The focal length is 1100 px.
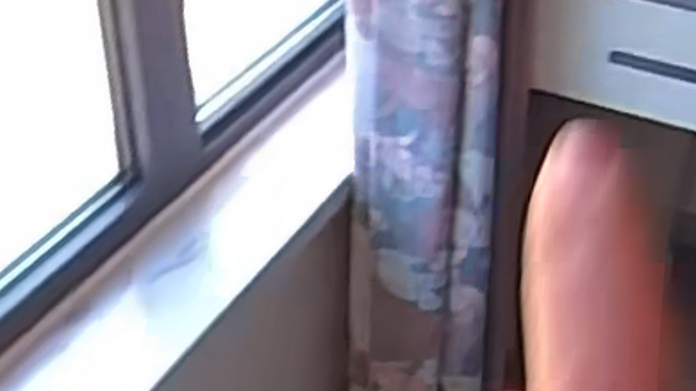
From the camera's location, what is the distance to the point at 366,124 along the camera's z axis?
1251 mm

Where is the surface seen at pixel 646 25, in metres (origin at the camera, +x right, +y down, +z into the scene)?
(0.321, -0.182, 1.154)

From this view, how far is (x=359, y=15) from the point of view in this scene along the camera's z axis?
121.9cm

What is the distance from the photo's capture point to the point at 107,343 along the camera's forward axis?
4.008ft

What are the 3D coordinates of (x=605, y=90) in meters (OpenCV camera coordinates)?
(0.291, -0.118, 1.223)

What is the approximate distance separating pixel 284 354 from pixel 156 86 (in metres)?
0.360

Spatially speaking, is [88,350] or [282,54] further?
[282,54]

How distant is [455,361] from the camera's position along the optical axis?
4.594 feet

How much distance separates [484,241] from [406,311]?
141 mm

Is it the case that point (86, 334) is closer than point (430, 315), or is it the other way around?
point (86, 334)

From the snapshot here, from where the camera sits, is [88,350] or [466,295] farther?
[466,295]

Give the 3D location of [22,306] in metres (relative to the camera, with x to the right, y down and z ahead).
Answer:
(-0.314, 0.106, 1.148)

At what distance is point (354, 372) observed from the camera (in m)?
1.518

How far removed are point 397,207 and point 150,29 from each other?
0.344m

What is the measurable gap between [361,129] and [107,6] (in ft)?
1.003

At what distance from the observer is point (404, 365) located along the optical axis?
4.645ft

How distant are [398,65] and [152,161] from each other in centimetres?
28.4

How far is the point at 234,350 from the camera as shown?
1324 millimetres

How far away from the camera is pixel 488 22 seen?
1.159 metres

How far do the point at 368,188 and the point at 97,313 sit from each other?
321 millimetres

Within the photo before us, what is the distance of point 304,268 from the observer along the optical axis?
4.321ft
